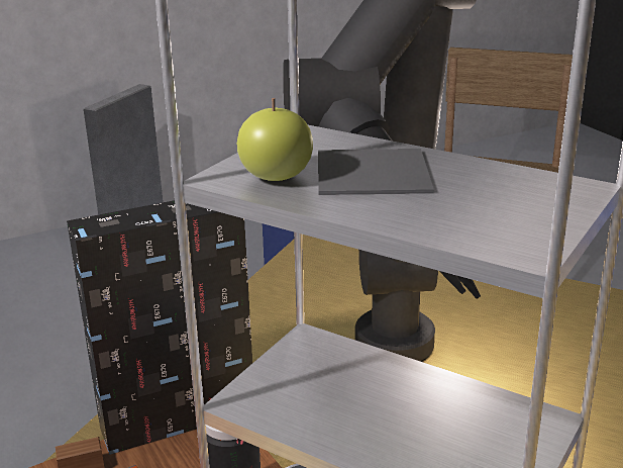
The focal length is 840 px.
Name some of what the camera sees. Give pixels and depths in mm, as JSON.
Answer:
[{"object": "block", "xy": [80, 457], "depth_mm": 1038}, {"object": "tile", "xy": [373, 172], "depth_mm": 689}, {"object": "box", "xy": [152, 315], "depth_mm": 1033}]

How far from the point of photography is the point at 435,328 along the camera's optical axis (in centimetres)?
135.0

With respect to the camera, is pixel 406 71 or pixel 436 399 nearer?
pixel 436 399

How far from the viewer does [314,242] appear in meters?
1.63

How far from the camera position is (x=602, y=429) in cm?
112.3

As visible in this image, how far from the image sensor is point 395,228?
0.60 m

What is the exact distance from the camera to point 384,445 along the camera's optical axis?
0.74 meters

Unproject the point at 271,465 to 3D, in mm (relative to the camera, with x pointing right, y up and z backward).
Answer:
(-51, -294, -1068)

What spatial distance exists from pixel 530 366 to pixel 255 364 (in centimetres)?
56.0

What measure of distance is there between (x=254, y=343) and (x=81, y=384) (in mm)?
1473

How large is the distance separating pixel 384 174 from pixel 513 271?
171 mm

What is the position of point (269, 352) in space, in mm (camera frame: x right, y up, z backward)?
(-44, -122, -866)

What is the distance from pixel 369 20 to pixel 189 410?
554 mm

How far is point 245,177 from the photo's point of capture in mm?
693

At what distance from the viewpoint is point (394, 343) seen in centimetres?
125.1

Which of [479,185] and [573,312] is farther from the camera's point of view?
[573,312]

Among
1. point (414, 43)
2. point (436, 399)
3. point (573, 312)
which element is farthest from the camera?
point (573, 312)

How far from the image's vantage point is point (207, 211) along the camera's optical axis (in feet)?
3.33
